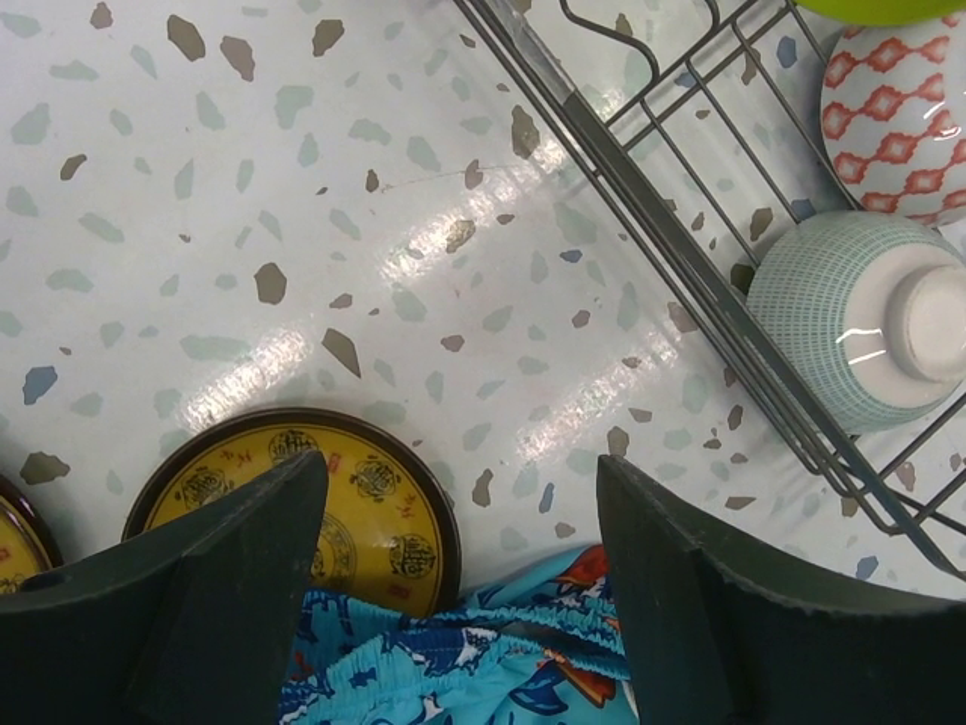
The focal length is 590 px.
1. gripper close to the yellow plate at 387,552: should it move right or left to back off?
right
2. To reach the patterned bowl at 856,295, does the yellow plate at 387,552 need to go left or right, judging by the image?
right
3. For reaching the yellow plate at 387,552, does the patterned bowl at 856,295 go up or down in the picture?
down
